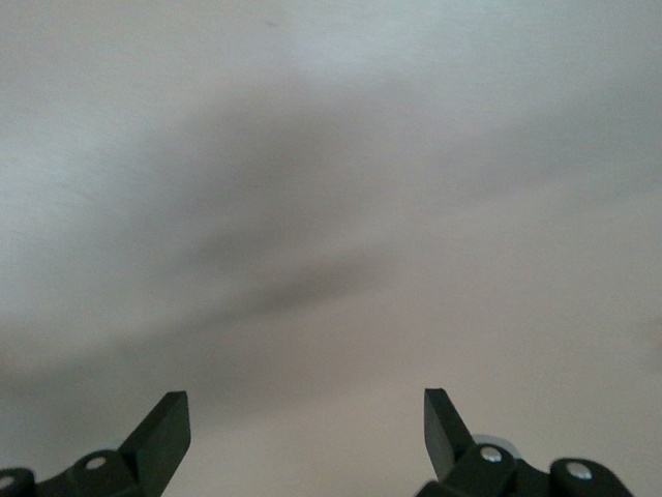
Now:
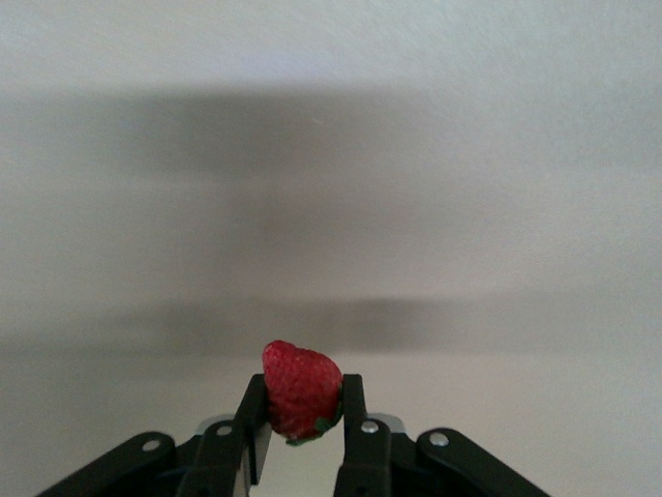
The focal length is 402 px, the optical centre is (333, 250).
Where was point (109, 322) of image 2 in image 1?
[516, 370]
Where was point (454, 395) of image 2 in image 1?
out of view
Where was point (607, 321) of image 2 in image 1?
out of view
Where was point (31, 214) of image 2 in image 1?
[477, 325]
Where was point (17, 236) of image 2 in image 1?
[468, 338]
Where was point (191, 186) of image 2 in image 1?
[568, 285]
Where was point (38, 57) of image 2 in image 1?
[491, 250]
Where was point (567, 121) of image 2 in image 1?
out of view
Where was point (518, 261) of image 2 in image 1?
out of view
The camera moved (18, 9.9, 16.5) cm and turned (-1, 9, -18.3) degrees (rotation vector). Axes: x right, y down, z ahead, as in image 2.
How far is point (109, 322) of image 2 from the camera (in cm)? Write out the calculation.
Match in image 1: (516, 370)
Lens distortion: small
With the camera's turn undone = (516, 370) rotated by (1, -9, 18.3) degrees = (402, 396)
Disparity in x = 402 - 109 = 293 px
Pixels from centre = 402 - 333 = 69 px
Depth = (focal length × move right - pixels from centre × move ahead) / disparity = (402 × 18 - 69 × 16.5) / 293 = (7236 - 1138.5) / 293 = 6097.5 / 293 = 20.8 cm
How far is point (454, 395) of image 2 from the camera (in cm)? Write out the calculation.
Match in image 1: out of view, so can't triangulate
Estimated depth ≈ 22.2 cm
